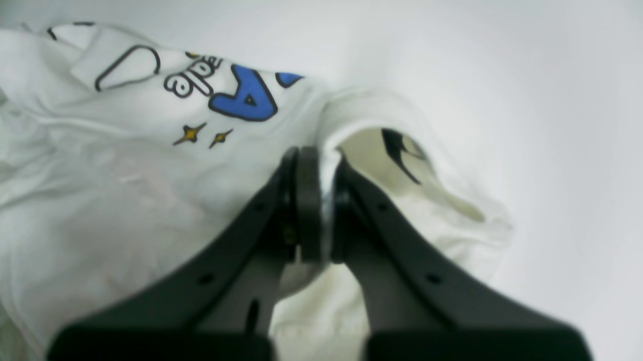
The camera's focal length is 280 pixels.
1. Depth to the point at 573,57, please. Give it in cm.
25.5 cm, roughly.
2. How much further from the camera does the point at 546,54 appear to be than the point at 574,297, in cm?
The gap is 5.6 cm.
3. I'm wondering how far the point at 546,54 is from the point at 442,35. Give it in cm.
Estimated: 9.8 cm.
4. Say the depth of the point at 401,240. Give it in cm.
Around 6.9 cm.
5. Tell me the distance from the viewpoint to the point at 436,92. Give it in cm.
It's about 24.9 cm away.
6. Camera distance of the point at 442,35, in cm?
Roughly 26.5 cm.
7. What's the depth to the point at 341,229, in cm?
9.9 cm or so.
